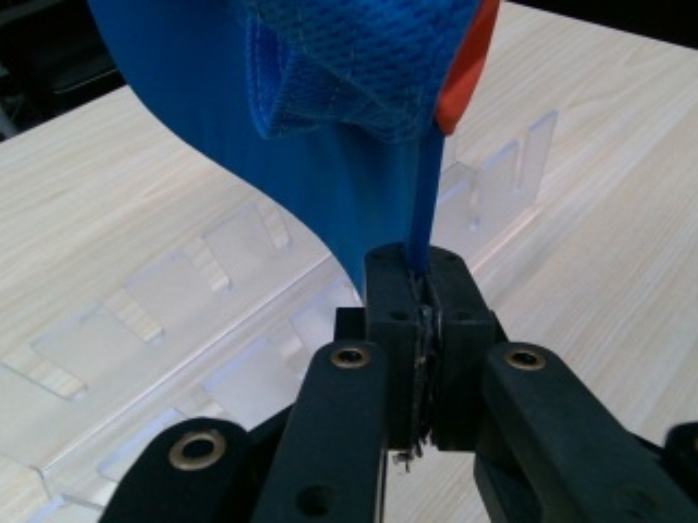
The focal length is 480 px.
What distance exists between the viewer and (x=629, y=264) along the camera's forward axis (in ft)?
0.847

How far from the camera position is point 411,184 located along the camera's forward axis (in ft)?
0.315

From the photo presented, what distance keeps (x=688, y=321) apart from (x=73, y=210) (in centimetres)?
39.3

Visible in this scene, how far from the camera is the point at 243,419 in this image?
19.3 centimetres

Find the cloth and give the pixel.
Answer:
[236, 107]

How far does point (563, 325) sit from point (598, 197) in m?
0.106

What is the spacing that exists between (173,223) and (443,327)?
0.281m

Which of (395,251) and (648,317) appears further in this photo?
(648,317)

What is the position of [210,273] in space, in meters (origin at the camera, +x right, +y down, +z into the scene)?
(-0.066, 0.006, 0.231)

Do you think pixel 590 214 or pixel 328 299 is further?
pixel 590 214

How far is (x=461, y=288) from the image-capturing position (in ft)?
0.300

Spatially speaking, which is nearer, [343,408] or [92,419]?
[343,408]

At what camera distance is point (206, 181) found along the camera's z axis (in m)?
0.350

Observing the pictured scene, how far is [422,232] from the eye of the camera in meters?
0.096

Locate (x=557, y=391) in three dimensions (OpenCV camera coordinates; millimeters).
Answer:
(29, 18, 65)

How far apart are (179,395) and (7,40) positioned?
4.320 feet

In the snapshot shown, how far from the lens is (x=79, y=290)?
11.59 inches

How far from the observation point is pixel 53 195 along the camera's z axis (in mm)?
360
